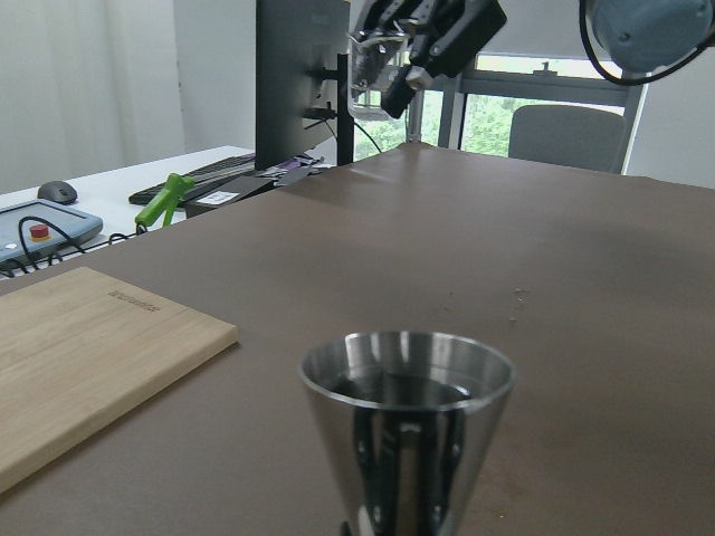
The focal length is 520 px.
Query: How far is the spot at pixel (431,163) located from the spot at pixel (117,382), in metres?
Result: 0.952 metres
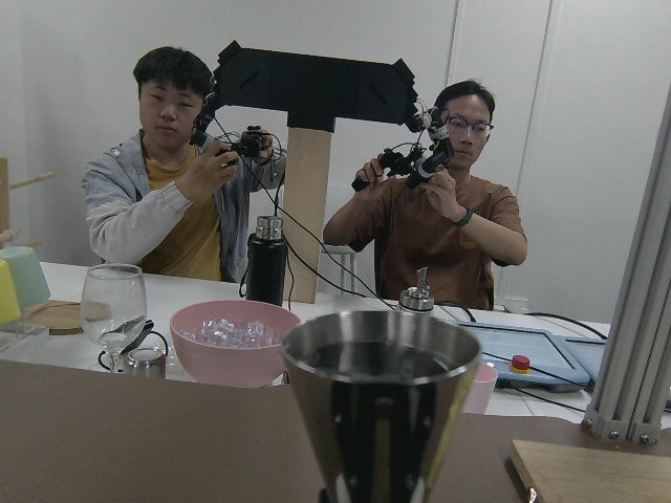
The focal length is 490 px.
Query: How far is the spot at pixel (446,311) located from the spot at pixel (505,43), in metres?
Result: 1.600 metres
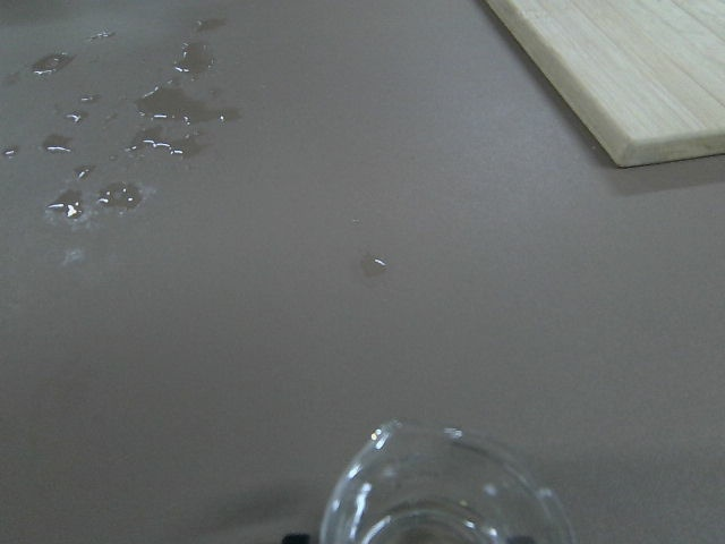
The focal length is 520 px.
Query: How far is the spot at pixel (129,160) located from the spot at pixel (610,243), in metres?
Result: 0.248 metres
